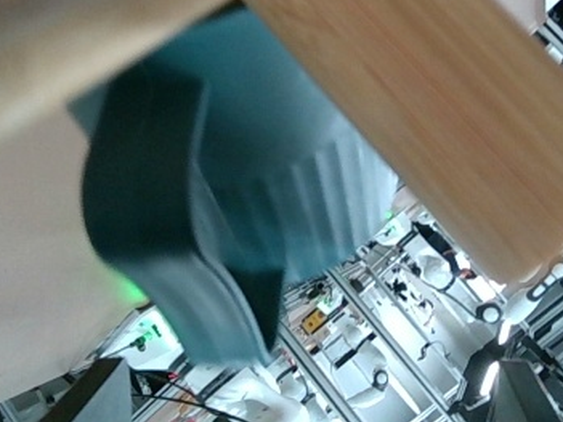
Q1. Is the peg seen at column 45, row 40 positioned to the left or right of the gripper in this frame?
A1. left

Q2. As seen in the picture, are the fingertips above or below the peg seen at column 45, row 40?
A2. below

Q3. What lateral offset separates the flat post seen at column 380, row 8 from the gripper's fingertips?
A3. right by 1.4 centimetres

